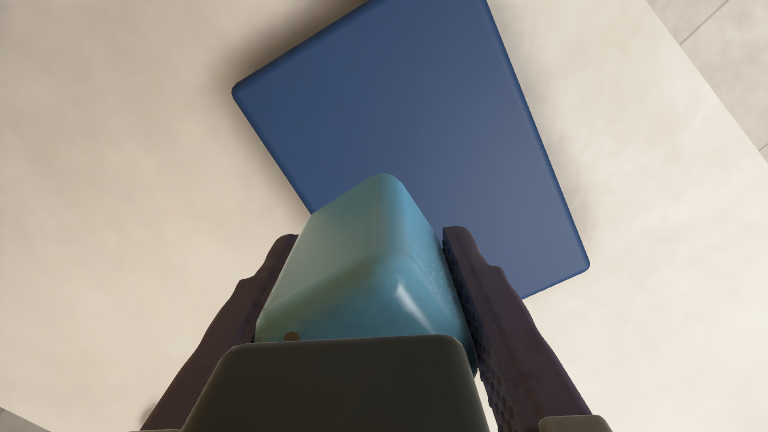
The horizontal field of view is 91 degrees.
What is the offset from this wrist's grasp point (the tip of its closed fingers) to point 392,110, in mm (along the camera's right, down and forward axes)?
(12, -103, 153)

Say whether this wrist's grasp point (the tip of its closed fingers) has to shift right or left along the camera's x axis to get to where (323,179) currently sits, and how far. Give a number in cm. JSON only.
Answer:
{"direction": "left", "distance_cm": 5.0}

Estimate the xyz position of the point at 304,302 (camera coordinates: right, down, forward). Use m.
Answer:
(-0.020, 0.021, 0.094)

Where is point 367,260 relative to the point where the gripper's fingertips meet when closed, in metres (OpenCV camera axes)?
(0.001, -0.003, -0.076)

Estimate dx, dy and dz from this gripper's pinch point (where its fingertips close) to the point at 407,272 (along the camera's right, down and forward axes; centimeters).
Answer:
(1.0, 0.0, -7.7)

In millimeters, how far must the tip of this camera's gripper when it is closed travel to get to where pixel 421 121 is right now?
187

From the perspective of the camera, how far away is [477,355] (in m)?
0.106

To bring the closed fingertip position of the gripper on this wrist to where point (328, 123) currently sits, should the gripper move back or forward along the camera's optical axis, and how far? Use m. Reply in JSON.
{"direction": "forward", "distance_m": 0.157}

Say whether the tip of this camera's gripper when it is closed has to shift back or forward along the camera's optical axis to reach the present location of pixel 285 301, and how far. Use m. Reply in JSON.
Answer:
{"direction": "back", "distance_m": 0.070}

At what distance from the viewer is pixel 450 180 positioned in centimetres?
34.5

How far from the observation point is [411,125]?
32.6 cm

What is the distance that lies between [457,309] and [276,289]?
0.053 metres

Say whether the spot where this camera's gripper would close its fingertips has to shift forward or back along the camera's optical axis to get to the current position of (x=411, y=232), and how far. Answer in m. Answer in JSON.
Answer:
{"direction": "back", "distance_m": 0.054}

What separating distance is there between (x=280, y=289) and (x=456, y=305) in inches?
2.04

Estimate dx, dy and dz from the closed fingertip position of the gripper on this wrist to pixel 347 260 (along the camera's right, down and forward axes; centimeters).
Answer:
(-0.5, -0.3, -7.2)

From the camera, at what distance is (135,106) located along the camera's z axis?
1.198 feet

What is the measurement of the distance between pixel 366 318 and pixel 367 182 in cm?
7.4

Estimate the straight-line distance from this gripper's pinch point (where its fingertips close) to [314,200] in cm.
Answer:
19.3

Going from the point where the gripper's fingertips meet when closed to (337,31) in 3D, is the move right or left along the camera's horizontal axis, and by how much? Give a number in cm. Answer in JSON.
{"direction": "left", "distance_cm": 3.2}

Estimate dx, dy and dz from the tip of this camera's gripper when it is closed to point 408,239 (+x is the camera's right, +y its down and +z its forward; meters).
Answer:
(0.011, -0.007, -0.062)
